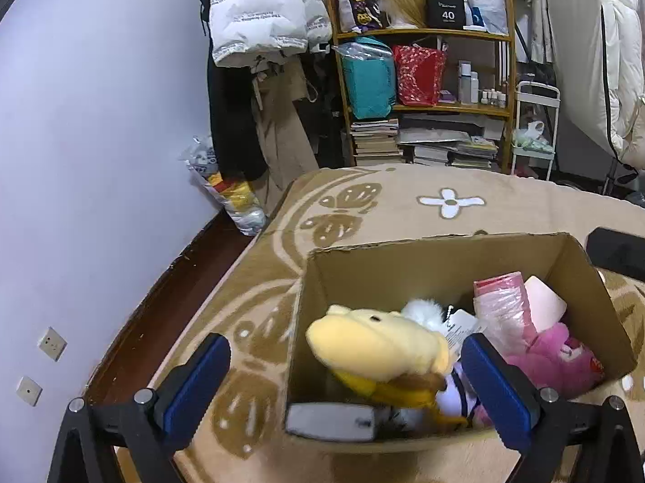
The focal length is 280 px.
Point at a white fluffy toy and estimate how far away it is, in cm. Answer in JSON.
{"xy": [425, 311], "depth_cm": 24.0}
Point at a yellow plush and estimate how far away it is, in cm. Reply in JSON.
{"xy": [377, 345], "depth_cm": 13.9}
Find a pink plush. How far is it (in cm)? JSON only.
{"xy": [554, 359], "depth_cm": 15.3}
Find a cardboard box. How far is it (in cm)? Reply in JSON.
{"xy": [441, 255], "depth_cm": 21.9}
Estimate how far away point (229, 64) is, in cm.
61.3
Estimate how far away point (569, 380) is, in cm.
13.9
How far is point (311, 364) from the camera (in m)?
0.18
